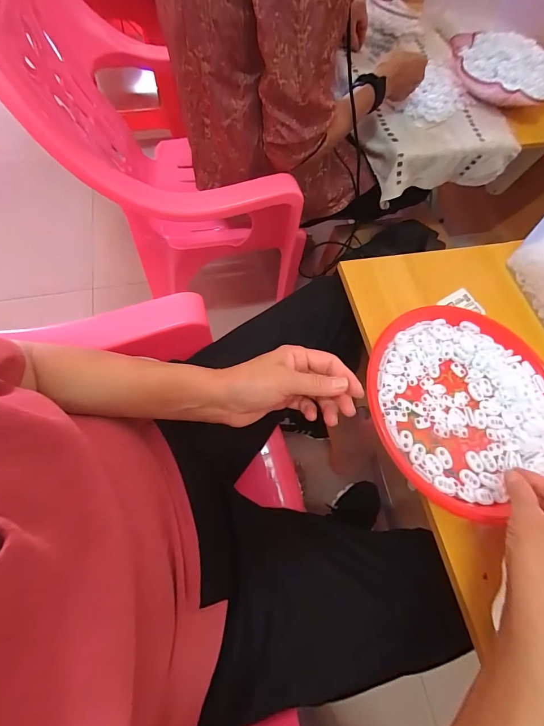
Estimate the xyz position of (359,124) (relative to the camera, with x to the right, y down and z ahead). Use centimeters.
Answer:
(16.0, -43.8, 54.9)

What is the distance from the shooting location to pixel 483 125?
593 millimetres

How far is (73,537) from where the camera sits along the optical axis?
246 mm

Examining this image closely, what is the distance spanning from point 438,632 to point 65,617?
37.8 cm

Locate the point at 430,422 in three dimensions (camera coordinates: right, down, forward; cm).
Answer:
(18.4, 6.1, 41.0)

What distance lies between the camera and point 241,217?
0.676 metres

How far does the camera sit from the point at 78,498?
255 millimetres

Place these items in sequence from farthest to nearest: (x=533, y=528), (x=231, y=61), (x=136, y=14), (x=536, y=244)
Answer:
1. (x=136, y=14)
2. (x=536, y=244)
3. (x=231, y=61)
4. (x=533, y=528)

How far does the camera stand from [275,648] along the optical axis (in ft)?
1.347

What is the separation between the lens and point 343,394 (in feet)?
1.080

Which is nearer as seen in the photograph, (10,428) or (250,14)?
(10,428)

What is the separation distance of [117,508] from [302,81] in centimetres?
49.1

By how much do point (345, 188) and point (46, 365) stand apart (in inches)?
23.58

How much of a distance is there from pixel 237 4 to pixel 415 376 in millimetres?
469

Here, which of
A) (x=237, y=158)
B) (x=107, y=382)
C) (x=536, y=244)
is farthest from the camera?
(x=237, y=158)

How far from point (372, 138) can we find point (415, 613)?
723 millimetres

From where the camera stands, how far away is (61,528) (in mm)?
244

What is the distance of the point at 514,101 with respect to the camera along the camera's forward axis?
1.853 ft

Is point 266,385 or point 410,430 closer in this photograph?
point 266,385

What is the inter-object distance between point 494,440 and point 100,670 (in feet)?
1.342

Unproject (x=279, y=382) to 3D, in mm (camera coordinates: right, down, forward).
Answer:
(6, 11, 308)

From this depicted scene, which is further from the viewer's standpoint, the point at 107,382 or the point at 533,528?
the point at 107,382

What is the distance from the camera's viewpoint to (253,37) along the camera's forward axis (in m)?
0.340
